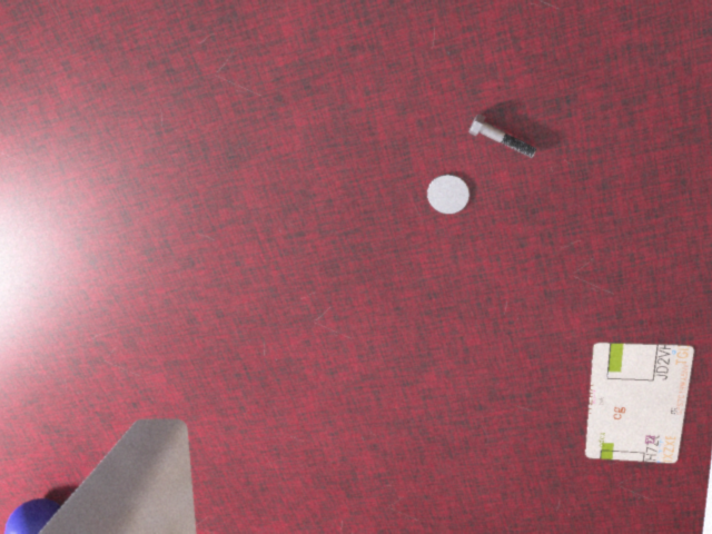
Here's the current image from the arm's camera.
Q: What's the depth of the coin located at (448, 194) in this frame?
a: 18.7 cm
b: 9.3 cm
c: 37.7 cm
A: c
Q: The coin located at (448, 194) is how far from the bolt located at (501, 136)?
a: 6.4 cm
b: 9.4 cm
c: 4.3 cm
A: c
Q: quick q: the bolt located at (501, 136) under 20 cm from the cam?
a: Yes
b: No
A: b
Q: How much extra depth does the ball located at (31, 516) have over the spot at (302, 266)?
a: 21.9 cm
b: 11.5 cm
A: b
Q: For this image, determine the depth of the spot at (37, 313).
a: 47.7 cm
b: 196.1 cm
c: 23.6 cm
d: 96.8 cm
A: a
